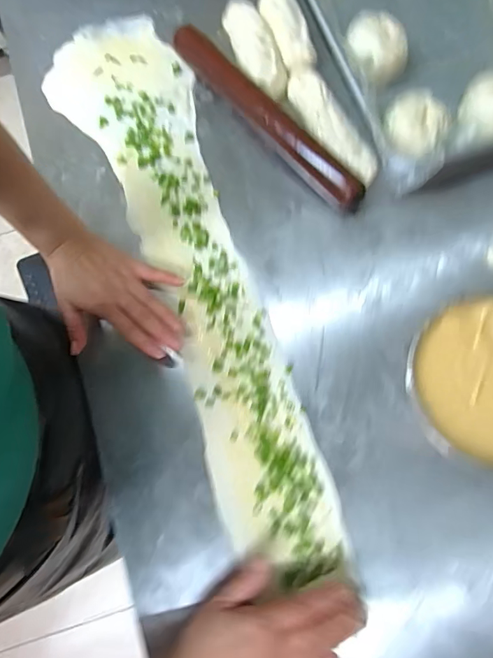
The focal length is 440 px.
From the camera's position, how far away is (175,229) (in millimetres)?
531

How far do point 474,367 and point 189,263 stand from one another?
1.049 feet

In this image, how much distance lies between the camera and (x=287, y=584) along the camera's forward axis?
43.2cm

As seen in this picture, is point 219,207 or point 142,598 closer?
point 142,598

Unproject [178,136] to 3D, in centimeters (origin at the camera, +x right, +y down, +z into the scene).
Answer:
(-8.7, -24.4, 56.1)

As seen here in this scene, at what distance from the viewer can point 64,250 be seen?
0.456 metres

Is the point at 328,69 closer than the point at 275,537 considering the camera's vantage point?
No

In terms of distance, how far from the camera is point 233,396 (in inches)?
18.97

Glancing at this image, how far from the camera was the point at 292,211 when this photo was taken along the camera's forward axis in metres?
0.524

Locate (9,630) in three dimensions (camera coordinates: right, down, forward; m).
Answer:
(-0.616, 0.781, 1.149)

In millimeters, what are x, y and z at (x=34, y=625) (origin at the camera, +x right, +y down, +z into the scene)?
(-551, 766, 1148)

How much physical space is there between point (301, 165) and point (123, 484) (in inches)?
16.28

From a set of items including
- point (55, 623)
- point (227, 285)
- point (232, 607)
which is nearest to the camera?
point (232, 607)

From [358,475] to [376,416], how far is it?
0.215 ft

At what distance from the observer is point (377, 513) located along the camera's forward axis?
0.464 meters

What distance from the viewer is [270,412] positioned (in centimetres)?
47.7

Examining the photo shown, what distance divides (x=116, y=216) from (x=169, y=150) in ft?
0.364

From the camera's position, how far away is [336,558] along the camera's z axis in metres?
0.442

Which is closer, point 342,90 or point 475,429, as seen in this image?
point 475,429

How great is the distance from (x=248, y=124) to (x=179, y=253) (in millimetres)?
185

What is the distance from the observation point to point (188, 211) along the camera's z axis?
53.4cm

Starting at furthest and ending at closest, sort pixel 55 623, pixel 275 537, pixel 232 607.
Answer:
pixel 55 623 → pixel 275 537 → pixel 232 607
